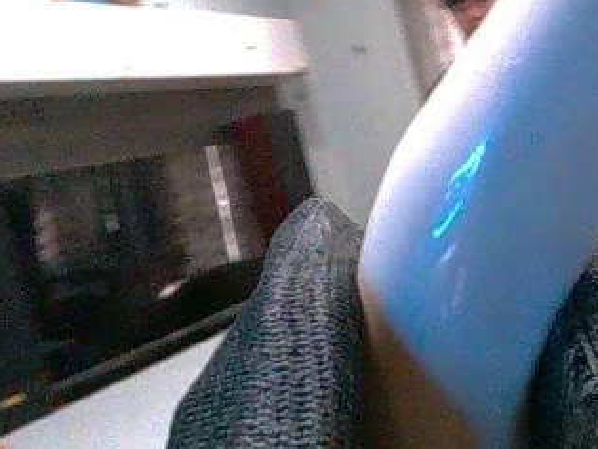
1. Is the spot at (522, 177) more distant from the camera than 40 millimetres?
yes
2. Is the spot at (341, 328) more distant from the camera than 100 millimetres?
no
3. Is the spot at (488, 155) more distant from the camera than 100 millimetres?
no
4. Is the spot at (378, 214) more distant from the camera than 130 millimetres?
no
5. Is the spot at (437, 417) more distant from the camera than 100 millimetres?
no
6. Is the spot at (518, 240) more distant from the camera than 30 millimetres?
yes
